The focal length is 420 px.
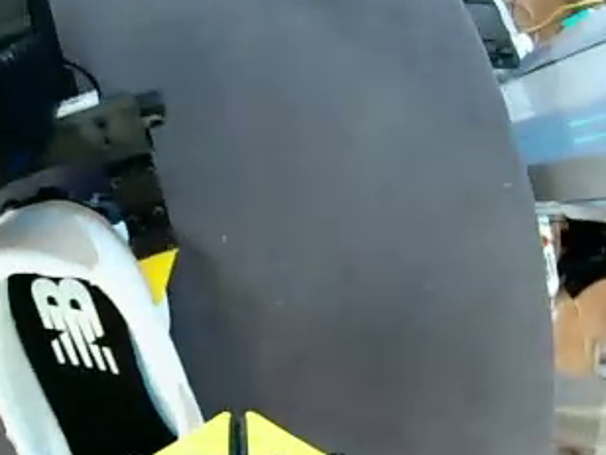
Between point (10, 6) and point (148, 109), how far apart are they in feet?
0.23

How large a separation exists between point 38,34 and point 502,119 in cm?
34.3

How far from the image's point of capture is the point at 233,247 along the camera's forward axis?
24.8cm

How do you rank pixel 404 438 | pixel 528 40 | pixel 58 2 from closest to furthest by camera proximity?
pixel 58 2 → pixel 404 438 → pixel 528 40

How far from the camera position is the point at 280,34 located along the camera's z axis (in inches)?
10.43

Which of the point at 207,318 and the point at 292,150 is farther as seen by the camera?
the point at 292,150

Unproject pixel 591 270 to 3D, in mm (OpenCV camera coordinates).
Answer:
(1096, 136, 1288)

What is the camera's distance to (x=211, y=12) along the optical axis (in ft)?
0.82

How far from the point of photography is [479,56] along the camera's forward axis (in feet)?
1.06

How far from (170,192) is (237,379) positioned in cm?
12.2

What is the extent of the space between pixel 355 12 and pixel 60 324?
287 millimetres

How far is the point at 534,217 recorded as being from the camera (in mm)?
333

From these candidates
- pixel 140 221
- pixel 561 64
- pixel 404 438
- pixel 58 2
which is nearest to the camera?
pixel 140 221

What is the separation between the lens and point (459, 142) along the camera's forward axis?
1.007 feet

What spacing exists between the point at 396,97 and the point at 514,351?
23.3 centimetres

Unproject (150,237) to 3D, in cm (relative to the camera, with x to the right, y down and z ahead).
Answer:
(-6.7, 0.4, 17.4)

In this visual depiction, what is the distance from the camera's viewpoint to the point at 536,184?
654 mm

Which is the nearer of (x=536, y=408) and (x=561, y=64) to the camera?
(x=536, y=408)

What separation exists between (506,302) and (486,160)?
0.12 m

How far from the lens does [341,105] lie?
0.904ft

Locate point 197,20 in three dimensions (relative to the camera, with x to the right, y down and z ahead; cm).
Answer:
(-6.5, -13.9, 24.7)

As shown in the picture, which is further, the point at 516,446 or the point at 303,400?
the point at 516,446

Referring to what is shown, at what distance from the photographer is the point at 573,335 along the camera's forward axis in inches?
55.34
